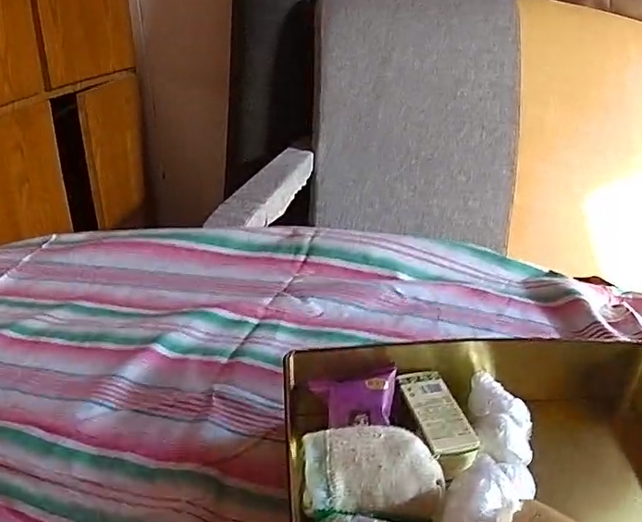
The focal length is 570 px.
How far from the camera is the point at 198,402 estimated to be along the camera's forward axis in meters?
0.380

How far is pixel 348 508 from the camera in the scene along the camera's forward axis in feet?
0.871

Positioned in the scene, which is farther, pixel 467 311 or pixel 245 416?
pixel 467 311

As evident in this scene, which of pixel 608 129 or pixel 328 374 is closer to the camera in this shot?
pixel 328 374

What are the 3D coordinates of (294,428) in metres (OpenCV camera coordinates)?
(-0.015, 0.098, 0.325)

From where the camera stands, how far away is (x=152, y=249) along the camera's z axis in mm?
598

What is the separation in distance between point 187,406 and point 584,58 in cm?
96.1

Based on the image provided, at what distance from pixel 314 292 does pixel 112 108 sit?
36.26 inches

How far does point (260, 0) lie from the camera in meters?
1.119

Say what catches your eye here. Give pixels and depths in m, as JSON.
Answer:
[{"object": "striped desk", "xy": [50, 416], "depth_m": 0.362}]

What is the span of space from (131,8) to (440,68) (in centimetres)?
79.0

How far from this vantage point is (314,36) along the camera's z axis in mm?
1135

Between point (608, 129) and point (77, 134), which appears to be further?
point (77, 134)

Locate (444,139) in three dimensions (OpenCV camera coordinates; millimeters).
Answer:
(230, -234, 1029)

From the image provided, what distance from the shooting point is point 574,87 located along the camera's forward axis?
3.130 ft

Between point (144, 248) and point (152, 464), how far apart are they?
322 mm

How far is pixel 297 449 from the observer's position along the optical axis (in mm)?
289

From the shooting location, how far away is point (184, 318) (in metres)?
0.480
